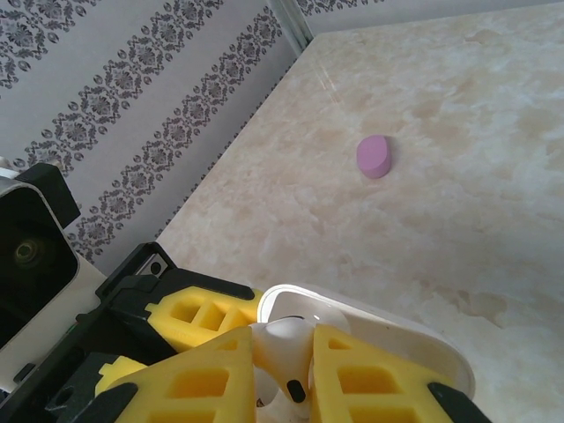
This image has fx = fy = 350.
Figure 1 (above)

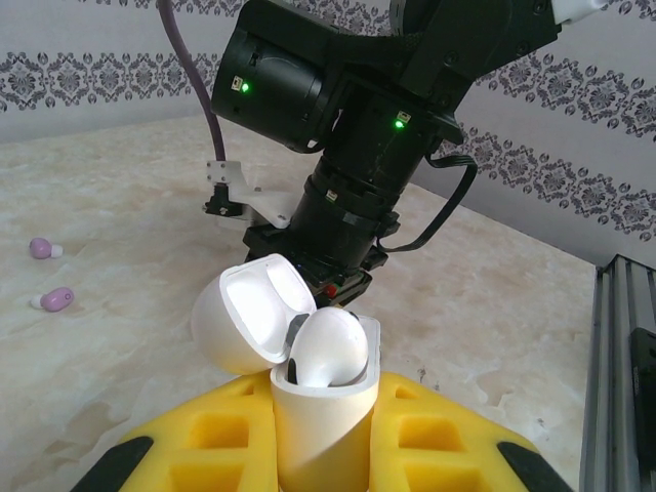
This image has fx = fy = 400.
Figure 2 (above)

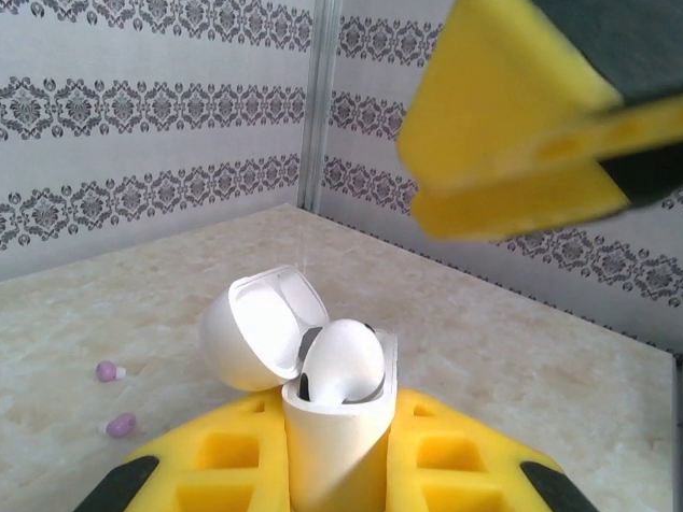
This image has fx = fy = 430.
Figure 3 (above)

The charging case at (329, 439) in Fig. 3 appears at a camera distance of seven centimetres.
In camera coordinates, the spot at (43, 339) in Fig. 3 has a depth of forty-three centimetres.
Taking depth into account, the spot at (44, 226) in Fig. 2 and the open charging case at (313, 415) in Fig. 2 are forty-three centimetres apart.
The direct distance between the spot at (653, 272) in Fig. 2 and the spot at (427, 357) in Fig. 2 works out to forty-eight centimetres.
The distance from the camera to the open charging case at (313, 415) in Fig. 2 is seven centimetres.
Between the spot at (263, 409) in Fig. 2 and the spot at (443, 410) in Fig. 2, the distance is three centimetres.
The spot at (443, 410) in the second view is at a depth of seven centimetres.
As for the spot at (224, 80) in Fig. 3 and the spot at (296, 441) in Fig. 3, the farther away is the spot at (224, 80) in Fig. 3.
